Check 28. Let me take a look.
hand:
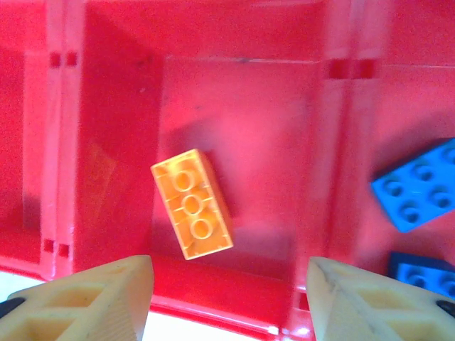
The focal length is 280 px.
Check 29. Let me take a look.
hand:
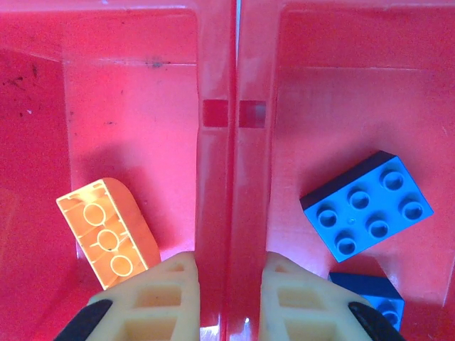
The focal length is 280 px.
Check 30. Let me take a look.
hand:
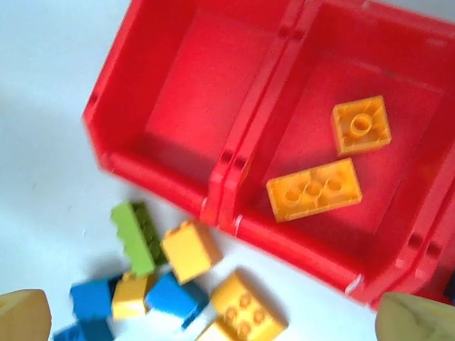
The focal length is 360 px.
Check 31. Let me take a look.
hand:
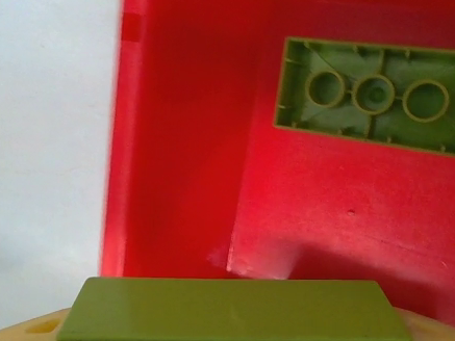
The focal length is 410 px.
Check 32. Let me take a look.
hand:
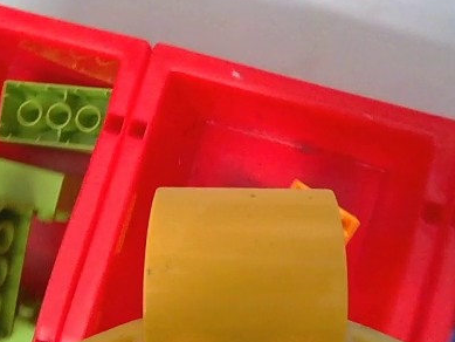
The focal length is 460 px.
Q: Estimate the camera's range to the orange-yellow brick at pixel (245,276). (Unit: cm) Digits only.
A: 7.1
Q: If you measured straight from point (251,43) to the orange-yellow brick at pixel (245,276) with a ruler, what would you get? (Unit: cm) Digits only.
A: 20.5
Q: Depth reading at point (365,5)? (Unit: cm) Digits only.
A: 25.0
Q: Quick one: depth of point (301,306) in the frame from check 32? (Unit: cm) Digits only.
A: 7.0
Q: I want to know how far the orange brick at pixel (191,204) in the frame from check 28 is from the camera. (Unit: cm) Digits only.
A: 17.7
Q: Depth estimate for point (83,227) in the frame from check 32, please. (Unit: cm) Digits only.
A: 17.2
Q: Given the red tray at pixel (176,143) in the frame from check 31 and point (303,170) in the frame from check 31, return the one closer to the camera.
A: red tray at pixel (176,143) in the frame from check 31
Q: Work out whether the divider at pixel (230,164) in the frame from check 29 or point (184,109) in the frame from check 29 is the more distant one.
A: point (184,109) in the frame from check 29
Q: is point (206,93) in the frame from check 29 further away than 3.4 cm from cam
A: yes
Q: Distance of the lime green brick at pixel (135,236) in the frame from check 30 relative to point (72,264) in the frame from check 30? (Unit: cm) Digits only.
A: 9.7
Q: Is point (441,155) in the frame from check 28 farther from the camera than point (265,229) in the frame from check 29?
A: yes
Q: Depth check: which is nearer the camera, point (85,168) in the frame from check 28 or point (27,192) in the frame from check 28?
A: point (85,168) in the frame from check 28
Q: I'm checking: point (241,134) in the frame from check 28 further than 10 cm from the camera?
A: yes
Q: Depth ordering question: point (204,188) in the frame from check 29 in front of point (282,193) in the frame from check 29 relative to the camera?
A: yes
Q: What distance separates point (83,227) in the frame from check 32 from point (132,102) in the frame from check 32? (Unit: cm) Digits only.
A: 5.1
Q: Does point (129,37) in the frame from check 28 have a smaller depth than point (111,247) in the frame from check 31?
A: no
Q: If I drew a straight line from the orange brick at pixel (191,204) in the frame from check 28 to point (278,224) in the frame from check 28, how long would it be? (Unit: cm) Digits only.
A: 5.9
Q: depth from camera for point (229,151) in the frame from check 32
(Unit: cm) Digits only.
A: 24.6
